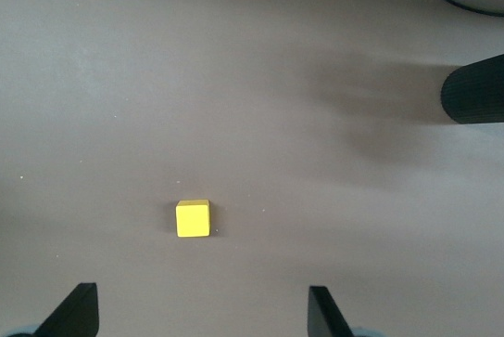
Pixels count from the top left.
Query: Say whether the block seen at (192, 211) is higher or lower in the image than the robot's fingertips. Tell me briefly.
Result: In the image, the block seen at (192, 211) appears higher than the robot's fingertips.
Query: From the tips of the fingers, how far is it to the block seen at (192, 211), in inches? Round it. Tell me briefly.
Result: The separation between the fingertips and the block seen at (192, 211) measures 16in.
